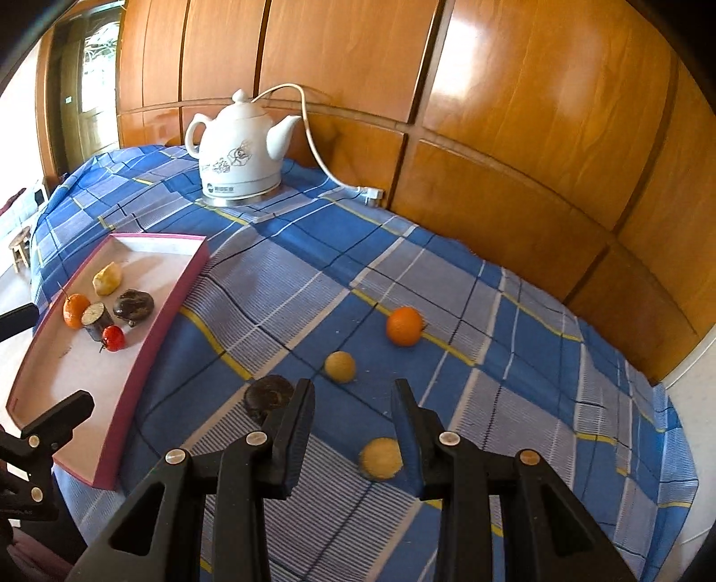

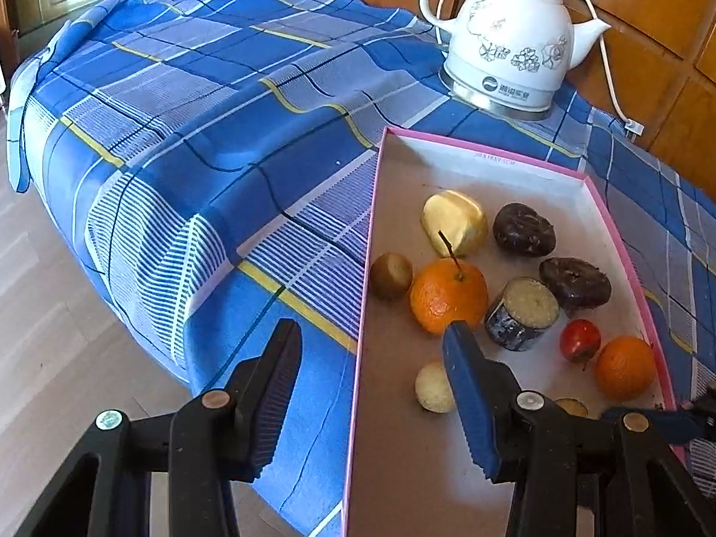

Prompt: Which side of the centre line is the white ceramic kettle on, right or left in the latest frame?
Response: right

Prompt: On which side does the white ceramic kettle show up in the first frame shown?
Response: left

